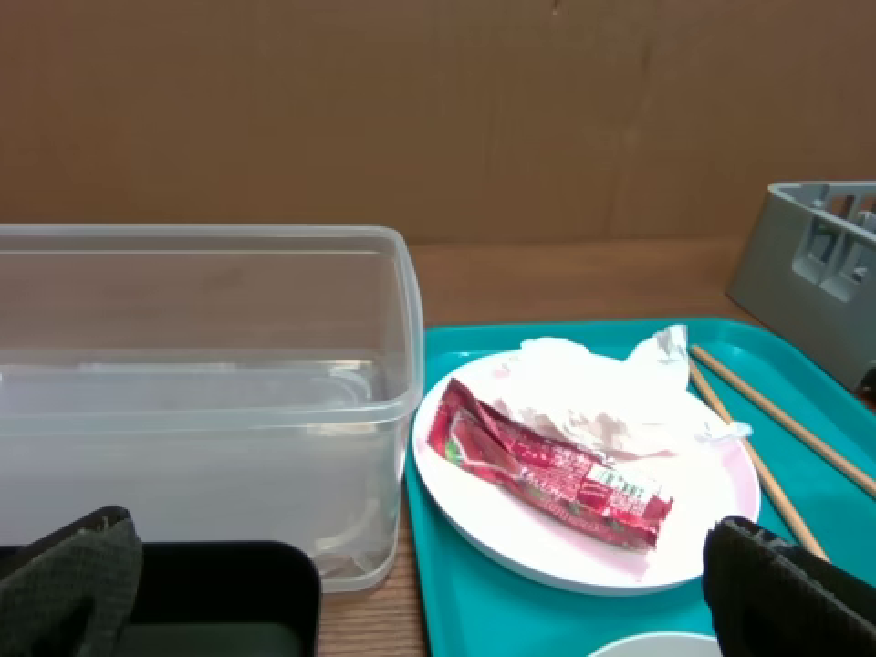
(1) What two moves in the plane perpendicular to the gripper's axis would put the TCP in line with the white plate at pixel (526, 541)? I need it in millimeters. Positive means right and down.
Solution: +51, +153
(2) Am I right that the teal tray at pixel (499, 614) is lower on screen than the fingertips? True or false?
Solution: True
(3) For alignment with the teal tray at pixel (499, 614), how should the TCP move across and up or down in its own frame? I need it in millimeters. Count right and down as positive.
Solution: +34, +160
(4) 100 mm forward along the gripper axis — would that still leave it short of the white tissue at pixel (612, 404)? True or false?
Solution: True
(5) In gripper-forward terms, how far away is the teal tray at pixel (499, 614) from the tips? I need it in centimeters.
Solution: 11.2
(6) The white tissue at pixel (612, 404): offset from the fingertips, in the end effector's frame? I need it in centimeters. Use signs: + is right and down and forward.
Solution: +11.4, +12.7, +23.3
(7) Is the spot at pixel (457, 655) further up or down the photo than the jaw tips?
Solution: Down
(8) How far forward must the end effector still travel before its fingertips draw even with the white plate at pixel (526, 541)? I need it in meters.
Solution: 0.149
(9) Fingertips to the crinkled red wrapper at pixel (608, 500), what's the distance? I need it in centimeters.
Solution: 23.7
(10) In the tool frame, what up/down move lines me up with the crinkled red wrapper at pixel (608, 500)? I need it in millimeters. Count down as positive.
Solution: +142
